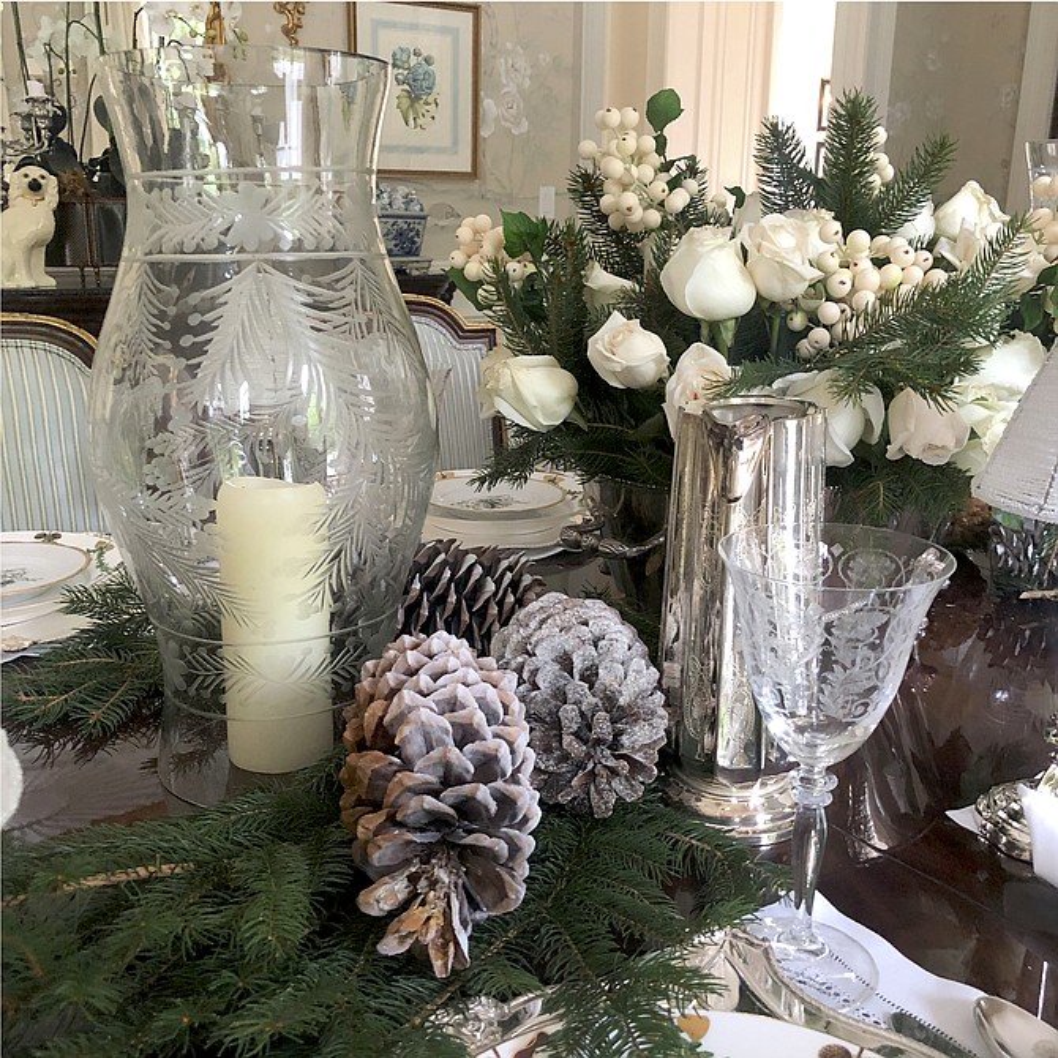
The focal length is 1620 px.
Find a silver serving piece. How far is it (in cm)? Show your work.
Location: (700, 602)
Opposite edges: (716, 823), (744, 397)
Size in the image = √((744 − 716)² + (823 − 397)²) = 427 px
Actual size ≈ 21.0 cm
Depth = focal length × actual size ÷ size in the image = 1620 × 21.0 ÷ 427 = 79.7 cm
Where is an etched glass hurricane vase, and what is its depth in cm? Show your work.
Location: (255, 400)
Opposite edges: (248, 52), (267, 772)
Size in the image = √((267 − 248)² + (772 − 52)²) = 720 px
Actual size ≈ 35.1 cm
Depth = focal length × actual size ÷ size in the image = 1620 × 35.1 ÷ 720 = 79.0 cm
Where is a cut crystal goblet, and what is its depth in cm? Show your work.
Location: (825, 690)
Opposite edges: (815, 994), (834, 525)
Size in the image = √((834 − 815)² + (994 − 525)²) = 469 px
Actual size ≈ 21.4 cm
Depth = focal length × actual size ÷ size in the image = 1620 × 21.4 ÷ 469 = 73.9 cm
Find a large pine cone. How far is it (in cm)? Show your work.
Location: (439, 793)
Opposite edges: (433, 635), (442, 976)
Size in the image = √((442 − 433)² + (976 − 635)²) = 341 px
Actual size ≈ 14.4 cm
Depth = focal length × actual size ÷ size in the image = 1620 × 14.4 ÷ 341 = 68.4 cm
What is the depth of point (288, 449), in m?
0.790
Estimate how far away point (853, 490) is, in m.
0.981
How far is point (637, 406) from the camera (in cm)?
102.8
